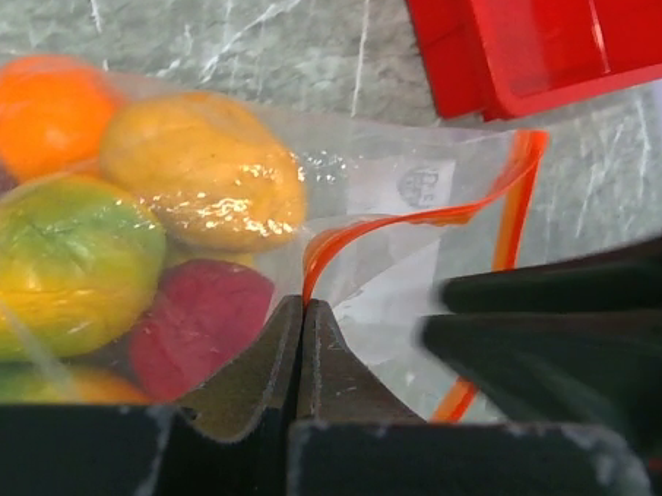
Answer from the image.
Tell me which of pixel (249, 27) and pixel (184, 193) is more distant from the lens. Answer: pixel (249, 27)
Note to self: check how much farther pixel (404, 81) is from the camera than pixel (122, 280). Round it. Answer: approx. 23 centimeters
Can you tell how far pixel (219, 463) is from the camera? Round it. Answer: approx. 4 centimeters
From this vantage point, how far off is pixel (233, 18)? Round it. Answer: approx. 37 centimeters
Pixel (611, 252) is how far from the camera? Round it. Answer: approx. 20 centimeters
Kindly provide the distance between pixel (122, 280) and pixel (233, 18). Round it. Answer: approx. 22 centimeters
